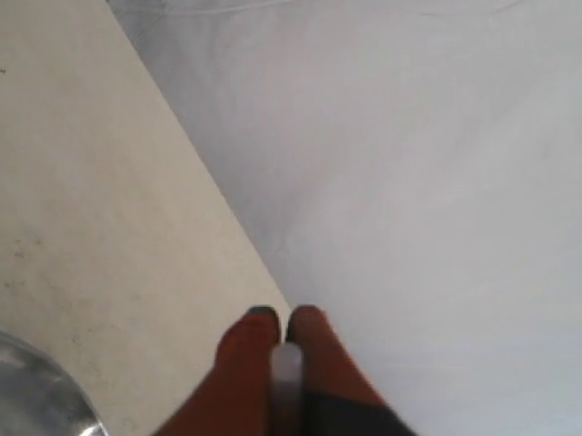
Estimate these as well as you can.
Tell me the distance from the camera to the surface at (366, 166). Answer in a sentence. The depth is 34 inches.
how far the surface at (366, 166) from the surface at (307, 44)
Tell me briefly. Roughly 8 inches in a straight line.
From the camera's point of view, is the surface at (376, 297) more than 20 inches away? yes
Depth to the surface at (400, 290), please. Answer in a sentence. The camera is 40 inches from the surface at (400, 290).
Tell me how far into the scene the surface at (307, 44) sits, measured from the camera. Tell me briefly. 30 inches or so.
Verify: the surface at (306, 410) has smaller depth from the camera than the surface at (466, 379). yes
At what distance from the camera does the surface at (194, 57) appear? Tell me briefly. 31 inches, roughly.
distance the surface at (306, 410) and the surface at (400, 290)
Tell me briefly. Straight line: 38 inches.
